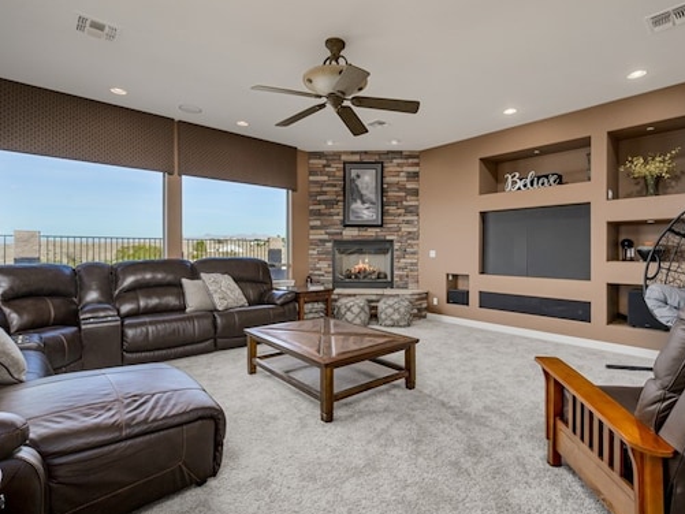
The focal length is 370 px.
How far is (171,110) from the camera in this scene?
4565 mm

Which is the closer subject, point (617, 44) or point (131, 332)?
point (617, 44)

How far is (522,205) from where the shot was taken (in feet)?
15.8

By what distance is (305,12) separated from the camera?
2.60 metres

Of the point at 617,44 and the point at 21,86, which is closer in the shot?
the point at 617,44

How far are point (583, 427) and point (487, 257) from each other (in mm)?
4014

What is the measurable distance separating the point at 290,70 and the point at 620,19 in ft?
8.70

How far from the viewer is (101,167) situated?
4654 millimetres

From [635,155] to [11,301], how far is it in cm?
664

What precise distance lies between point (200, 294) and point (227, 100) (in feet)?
7.29

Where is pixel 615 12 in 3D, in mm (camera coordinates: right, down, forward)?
(1924, -1714, 2468)

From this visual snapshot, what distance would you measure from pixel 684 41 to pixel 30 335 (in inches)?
223

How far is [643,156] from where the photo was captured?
4.20 m

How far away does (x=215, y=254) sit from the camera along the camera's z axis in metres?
5.65

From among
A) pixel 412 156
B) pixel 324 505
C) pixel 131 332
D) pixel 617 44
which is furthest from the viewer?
pixel 412 156

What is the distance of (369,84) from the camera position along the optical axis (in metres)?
3.68

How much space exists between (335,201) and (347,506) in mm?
5113

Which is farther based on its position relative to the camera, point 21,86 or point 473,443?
point 21,86

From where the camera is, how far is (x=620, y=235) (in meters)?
4.34

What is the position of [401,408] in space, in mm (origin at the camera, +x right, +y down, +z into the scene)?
(416, 1051, 2541)

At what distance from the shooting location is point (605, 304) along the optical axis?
405 cm

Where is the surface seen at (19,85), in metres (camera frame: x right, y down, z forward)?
(-3.25, -1.74, 3.88)

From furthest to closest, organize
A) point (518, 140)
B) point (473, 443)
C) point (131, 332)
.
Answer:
1. point (518, 140)
2. point (131, 332)
3. point (473, 443)
